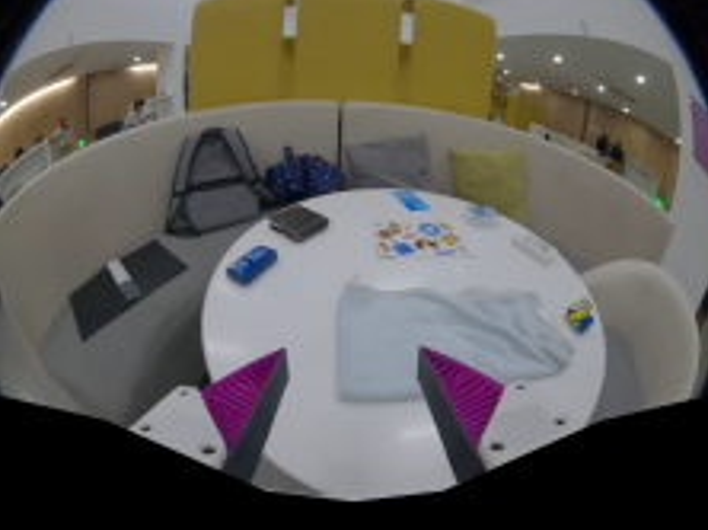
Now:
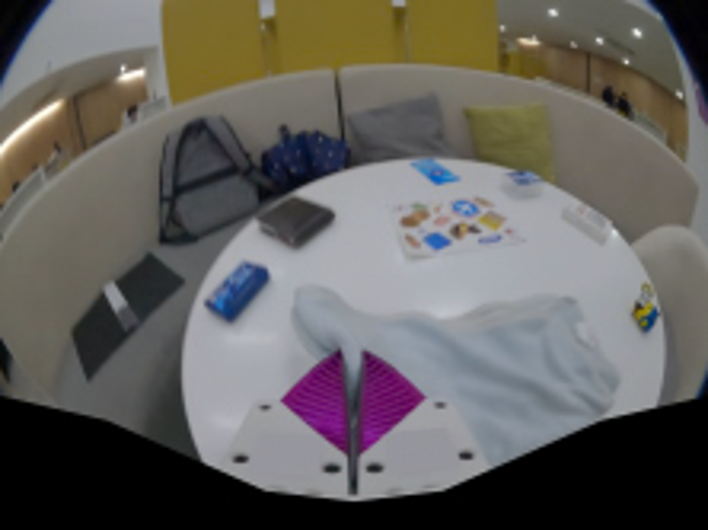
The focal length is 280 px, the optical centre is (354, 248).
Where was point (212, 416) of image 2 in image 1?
[226, 345]
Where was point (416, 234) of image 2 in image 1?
[388, 243]
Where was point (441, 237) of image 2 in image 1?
[407, 247]
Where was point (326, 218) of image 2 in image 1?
[323, 223]
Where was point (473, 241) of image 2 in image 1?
[431, 252]
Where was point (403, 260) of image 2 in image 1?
[375, 258]
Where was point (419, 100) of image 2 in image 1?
[409, 139]
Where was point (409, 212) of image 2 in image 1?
[385, 227]
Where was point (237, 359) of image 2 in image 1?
[249, 309]
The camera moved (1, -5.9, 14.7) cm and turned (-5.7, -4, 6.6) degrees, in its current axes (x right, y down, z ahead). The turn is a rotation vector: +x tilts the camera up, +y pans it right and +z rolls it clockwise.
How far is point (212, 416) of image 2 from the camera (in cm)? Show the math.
In image 1: (226, 345)
Lens distortion: too large to triangulate
Estimated depth ≈ 22.9 cm
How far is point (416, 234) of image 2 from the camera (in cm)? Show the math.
In image 1: (388, 243)
Lens distortion: small
Corrected for the turn = (388, 243) rotated by (5.7, 4, -6.6) degrees = (406, 210)
Shift in y = 210 − 234 = -24 px
Pixels from centre = 210 − 248 = -38 px
Depth = (focal length × move down − pixels from centre × move ahead) ÷ shift = (280 × (-5.9) − (-38) × 14.7) ÷ (-24) = (-1652 − (-558.6)) ÷ (-24) = -1093.4 ÷ (-24) = 45.6 cm
